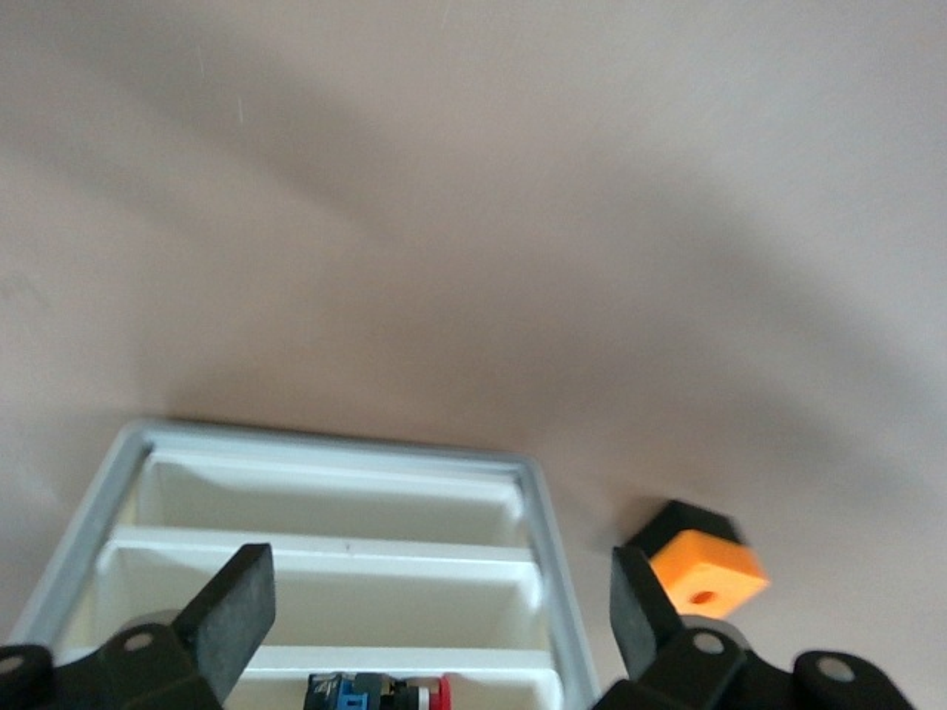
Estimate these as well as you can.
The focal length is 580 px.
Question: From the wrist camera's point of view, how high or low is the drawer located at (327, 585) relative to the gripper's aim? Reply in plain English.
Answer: Approximately 9.5 centimetres down.

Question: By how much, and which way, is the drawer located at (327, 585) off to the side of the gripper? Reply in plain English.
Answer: I'd say 8.4 centimetres left.

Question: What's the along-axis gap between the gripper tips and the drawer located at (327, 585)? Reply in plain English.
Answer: The drawer located at (327, 585) is 18.6 centimetres ahead.

